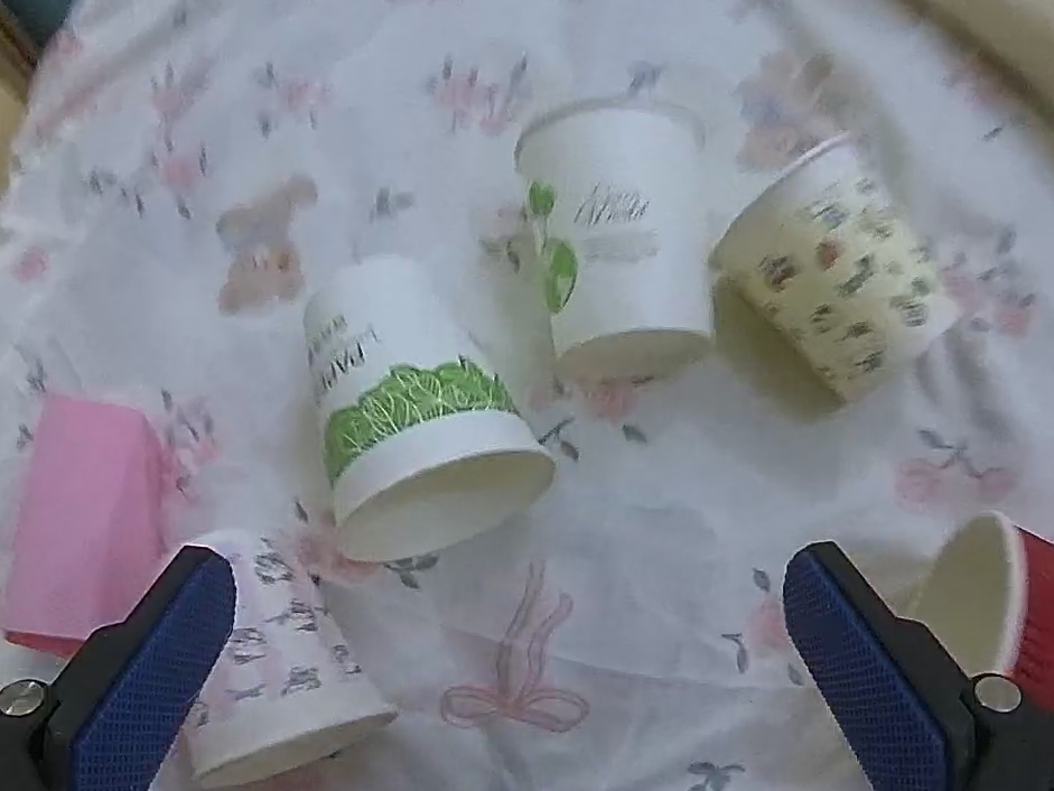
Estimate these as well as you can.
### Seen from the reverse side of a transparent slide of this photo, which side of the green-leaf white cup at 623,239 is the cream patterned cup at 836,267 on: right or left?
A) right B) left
B

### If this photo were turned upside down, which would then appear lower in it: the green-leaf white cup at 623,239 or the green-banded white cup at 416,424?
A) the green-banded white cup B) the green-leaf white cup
B

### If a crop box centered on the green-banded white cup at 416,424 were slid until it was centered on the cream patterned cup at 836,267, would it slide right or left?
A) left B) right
B

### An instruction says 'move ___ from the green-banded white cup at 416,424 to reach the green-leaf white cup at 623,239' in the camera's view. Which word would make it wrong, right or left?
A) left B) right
A

